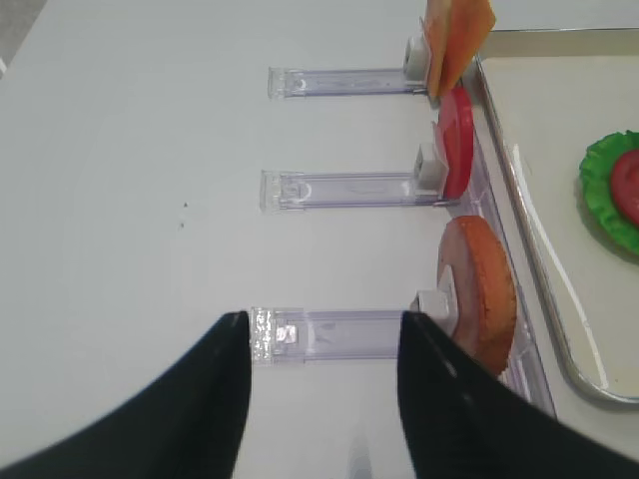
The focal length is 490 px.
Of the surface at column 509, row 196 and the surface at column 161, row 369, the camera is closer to the surface at column 161, row 369.
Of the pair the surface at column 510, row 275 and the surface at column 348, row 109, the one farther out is the surface at column 348, row 109.
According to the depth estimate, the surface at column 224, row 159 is 427 millimeters from the camera.
